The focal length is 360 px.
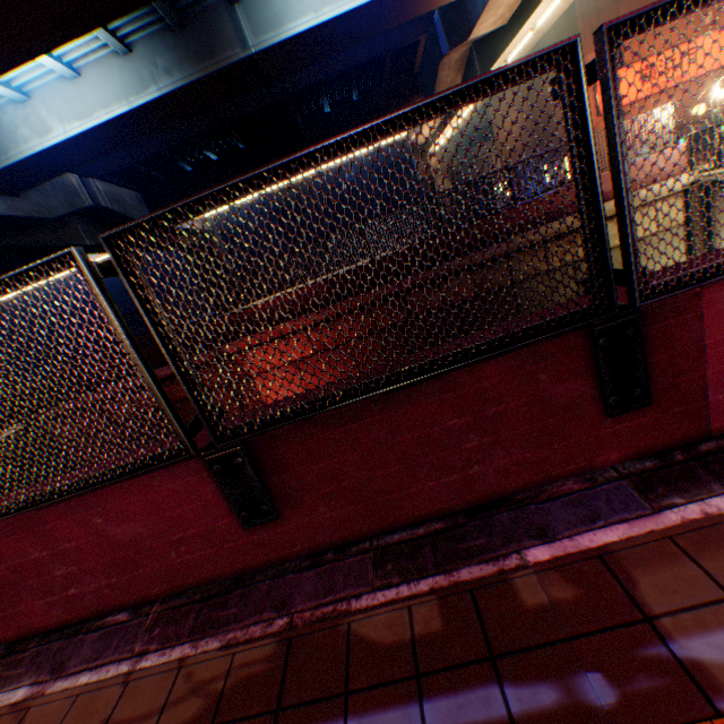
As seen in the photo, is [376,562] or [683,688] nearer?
[683,688]

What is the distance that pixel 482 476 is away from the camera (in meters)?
2.30

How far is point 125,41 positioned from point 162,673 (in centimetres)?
1511

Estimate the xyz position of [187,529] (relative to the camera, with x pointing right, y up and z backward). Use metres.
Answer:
(-1.17, -1.13, -2.43)

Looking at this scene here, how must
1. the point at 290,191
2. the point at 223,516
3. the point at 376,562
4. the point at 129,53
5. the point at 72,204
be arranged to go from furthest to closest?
the point at 290,191 → the point at 72,204 → the point at 129,53 → the point at 223,516 → the point at 376,562

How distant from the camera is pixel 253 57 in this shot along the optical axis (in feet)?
35.5

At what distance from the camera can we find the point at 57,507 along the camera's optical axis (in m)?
2.37

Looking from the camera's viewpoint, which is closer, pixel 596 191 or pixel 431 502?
pixel 596 191

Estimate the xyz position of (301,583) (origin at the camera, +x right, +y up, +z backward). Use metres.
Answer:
(-0.39, -1.41, -2.30)

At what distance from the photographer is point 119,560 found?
251 cm

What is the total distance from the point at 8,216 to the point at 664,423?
62.7 ft

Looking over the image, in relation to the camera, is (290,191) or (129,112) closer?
(129,112)

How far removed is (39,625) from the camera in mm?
2701

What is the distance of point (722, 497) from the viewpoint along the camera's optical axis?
190 centimetres

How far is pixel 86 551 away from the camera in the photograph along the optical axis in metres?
2.48

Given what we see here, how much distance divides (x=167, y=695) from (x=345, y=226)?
152ft

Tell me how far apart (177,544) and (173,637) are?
1.75 feet

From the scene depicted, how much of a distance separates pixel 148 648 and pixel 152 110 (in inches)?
572

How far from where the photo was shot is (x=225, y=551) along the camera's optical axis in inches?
97.9

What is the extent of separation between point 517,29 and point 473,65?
4.55m

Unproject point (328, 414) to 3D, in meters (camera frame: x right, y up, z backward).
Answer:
(-0.20, -0.31, -2.16)

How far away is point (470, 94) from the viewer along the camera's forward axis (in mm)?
1500

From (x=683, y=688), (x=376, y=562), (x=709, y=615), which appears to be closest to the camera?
(x=683, y=688)
